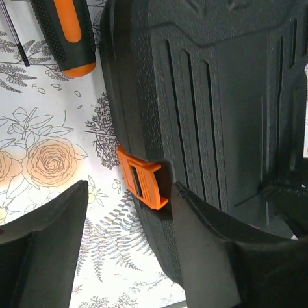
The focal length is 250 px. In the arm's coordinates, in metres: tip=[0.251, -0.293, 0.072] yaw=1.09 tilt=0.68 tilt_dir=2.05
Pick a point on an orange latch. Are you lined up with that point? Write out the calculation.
Orange latch: pixel (143, 185)
Going straight down, the gripper lands at: (96, 155)
Error right in the picture: about 0.015 m
Error up in the picture: about -0.006 m
Picture right, in the arm's axes = (cos(yaw), sin(yaw)) = (cos(1.09), sin(1.09)) = (0.462, 0.887)
Picture up, in the arm's axes = (-sin(yaw), cos(yaw)) = (-0.887, 0.462)
Move = error right * picture right + error up * picture up = 0.015 * (0.462, 0.887) + (-0.006) * (-0.887, 0.462) = (0.012, 0.011) m
Target = tip + move = (0.251, -0.293) + (0.012, 0.011) = (0.263, -0.282) m
Distance to move = sqrt(0.012^2 + 0.011^2) = 0.016 m
Lined up (within 0.02 m)? 0.016 < 0.02, so yes
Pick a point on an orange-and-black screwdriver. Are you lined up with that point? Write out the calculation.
Orange-and-black screwdriver: pixel (65, 25)
Going straight down, the gripper lands at: (96, 155)
Error right in the picture: about -0.022 m
Error up in the picture: about 0.090 m
Picture right, in the arm's axes = (cos(yaw), sin(yaw)) = (cos(1.09), sin(1.09)) = (0.462, 0.887)
Picture up, in the arm's axes = (-sin(yaw), cos(yaw)) = (-0.887, 0.462)
Move = error right * picture right + error up * picture up = -0.022 * (0.462, 0.887) + 0.090 * (-0.887, 0.462) = (-0.090, 0.022) m
Target = tip + move = (0.251, -0.293) + (-0.090, 0.022) = (0.161, -0.271) m
Distance to move = sqrt((-0.090)^2 + 0.022^2) = 0.093 m
Lined up (within 0.02 m)? 0.093 >= 0.02, so no
